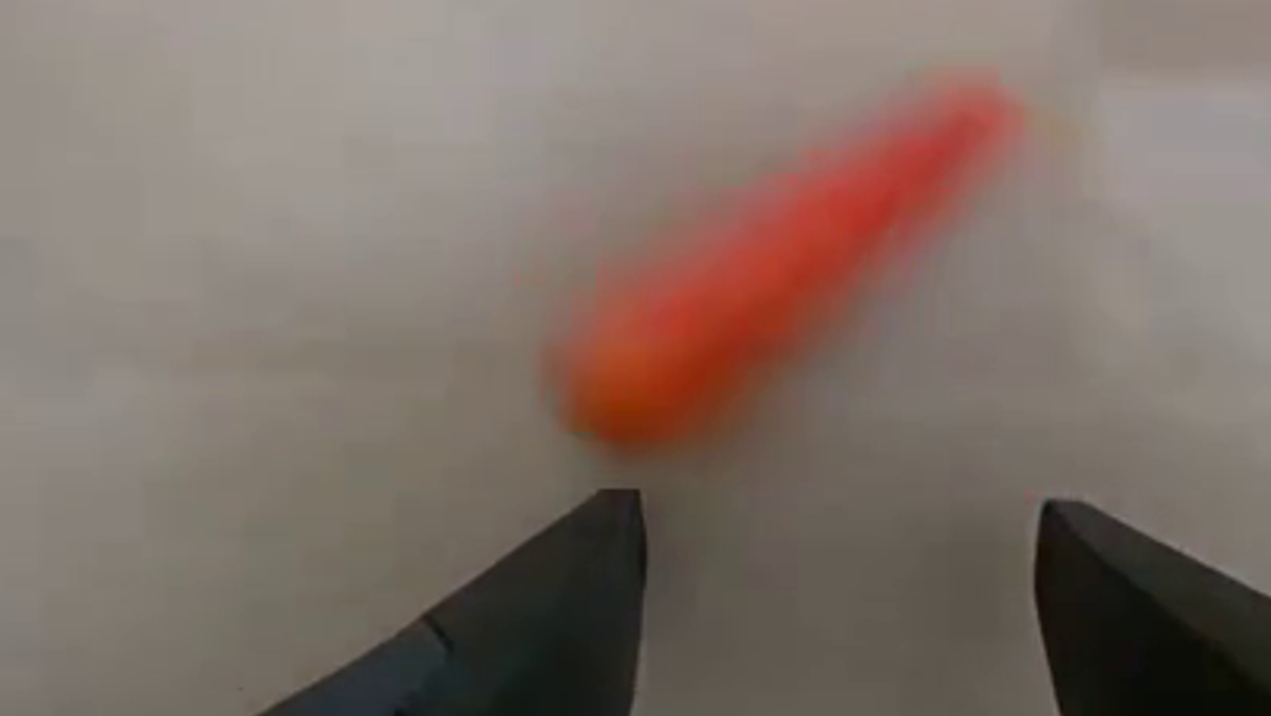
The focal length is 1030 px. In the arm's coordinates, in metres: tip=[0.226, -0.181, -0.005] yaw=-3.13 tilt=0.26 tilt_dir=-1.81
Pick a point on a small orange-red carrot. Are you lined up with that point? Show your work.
Small orange-red carrot: pixel (780, 269)
Where the gripper would land: (845, 522)
Offset right in the image ≈ -0.008 m
Offset up in the image ≈ 0.028 m
Image right, in the arm's axes = (cos(yaw), sin(yaw)) = (cos(-3.13), sin(-3.13)) = (-1.000, -0.012)
Image up, in the arm's axes = (-sin(yaw), cos(yaw)) = (0.012, -1.000)
Move = offset right × image right + offset up × image up = -0.008 × (-1.000, -0.012) + 0.028 × (0.012, -1.000) = (0.008, -0.028) m
Goal = tip + move = (0.226, -0.181) + (0.008, -0.028) = (0.234, -0.209) m
Distance to move = √(0.008² + (-0.028)²) = 0.029 m
Lined up (within 0.02 m)? 0.029 ≥ 0.02, so no
